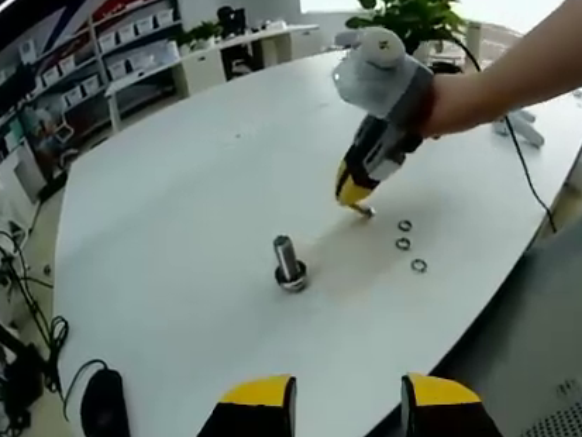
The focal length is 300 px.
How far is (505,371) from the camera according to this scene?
20.2 cm

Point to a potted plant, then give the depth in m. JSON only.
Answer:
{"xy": [410, 9], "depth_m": 0.772}

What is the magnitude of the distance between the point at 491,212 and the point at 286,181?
32.3 cm

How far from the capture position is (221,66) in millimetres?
2881

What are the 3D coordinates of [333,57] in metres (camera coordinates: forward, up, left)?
(1.228, 0.750, -0.165)

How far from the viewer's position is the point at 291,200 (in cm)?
44.8

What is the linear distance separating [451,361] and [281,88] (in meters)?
0.911

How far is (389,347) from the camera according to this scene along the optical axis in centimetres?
25.4

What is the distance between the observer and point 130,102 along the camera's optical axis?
4.456 m

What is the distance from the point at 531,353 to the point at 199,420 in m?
0.340

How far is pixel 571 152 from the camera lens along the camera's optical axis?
1.474 feet

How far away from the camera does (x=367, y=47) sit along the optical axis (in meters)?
0.203

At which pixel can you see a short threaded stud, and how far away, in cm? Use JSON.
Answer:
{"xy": [288, 262], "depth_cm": 30.2}

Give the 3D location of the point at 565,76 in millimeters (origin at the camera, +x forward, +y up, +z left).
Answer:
(157, 139, -233)

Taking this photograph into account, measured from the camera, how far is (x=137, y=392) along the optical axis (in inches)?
10.26

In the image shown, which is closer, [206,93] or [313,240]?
[313,240]

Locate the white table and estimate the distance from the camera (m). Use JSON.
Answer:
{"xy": [185, 185], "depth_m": 0.547}

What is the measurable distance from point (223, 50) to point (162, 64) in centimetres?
107.4

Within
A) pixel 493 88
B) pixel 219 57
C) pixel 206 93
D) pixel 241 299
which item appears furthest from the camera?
pixel 219 57

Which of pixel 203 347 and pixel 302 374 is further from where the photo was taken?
pixel 203 347
